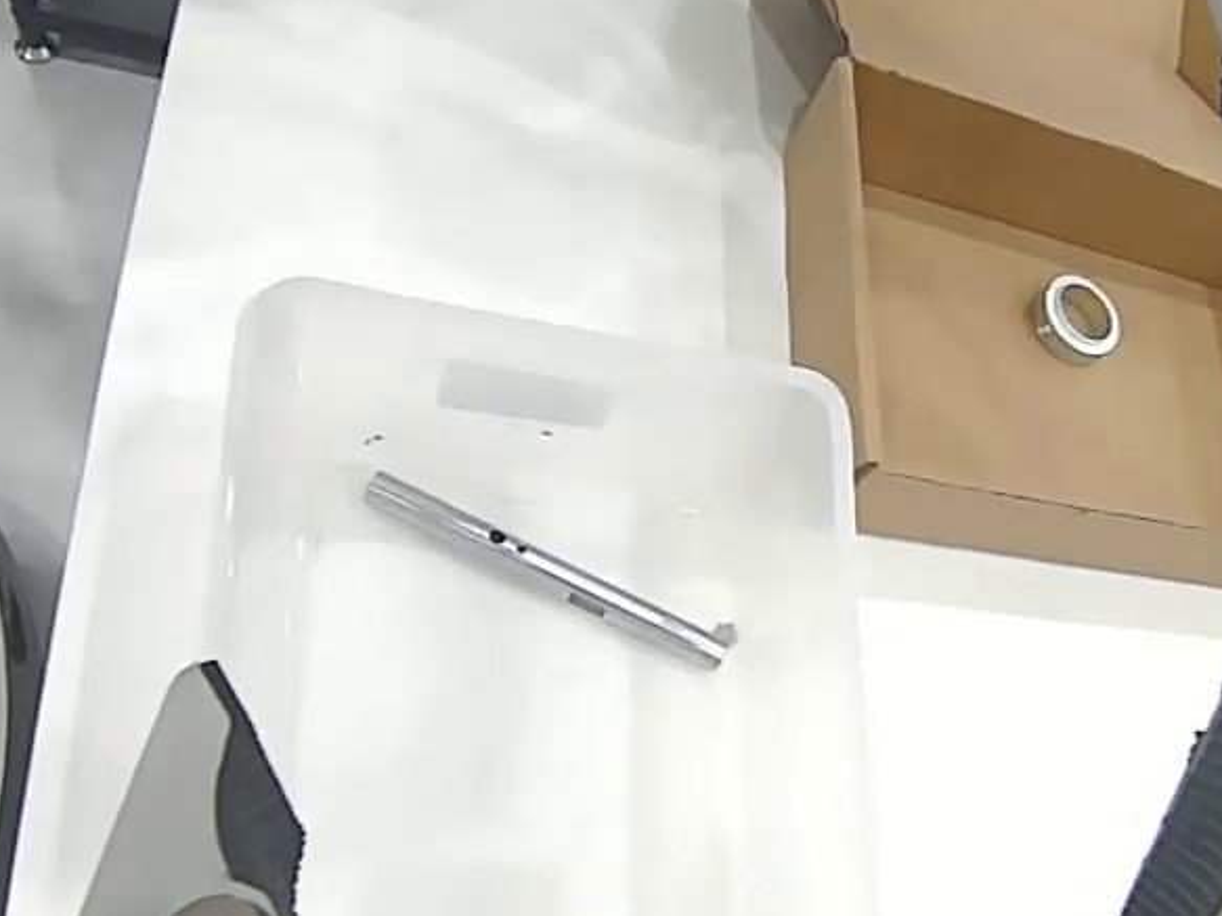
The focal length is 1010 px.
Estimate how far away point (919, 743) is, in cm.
44.8
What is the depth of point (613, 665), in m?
0.40
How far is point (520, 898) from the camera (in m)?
0.36
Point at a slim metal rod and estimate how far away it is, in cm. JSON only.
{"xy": [552, 569], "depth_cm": 40.0}
